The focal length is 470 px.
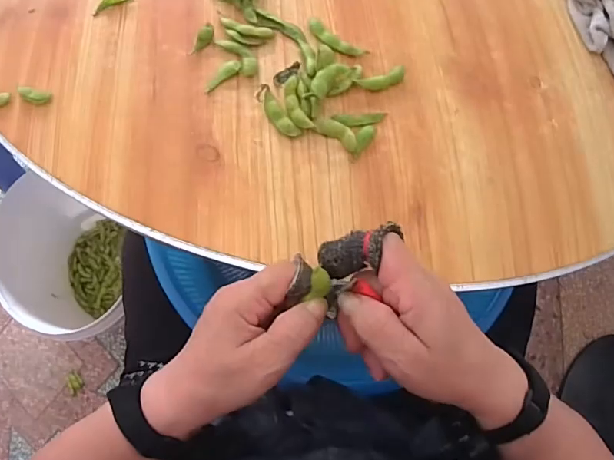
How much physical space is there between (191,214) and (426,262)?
6.97 inches

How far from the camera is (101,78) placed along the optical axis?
35.7 centimetres

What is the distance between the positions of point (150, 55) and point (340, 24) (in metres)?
0.165

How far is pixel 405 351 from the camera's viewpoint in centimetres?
25.4

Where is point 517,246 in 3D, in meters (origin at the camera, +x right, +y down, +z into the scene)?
(0.169, 0.013, 0.351)

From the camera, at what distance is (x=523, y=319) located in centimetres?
58.1

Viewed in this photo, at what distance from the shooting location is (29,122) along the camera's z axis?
1.129 ft

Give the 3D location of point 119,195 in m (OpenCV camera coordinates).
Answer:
(-0.142, -0.027, 0.338)

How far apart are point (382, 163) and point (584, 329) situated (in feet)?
3.530

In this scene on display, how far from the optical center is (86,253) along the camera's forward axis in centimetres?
102.4

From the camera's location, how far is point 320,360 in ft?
1.413

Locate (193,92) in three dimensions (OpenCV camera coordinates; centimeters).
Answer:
(-8.9, -11.1, 35.8)

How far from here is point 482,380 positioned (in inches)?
10.26

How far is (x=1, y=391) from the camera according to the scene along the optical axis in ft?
3.183

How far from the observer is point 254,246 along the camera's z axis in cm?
33.5

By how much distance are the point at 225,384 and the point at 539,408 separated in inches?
8.17
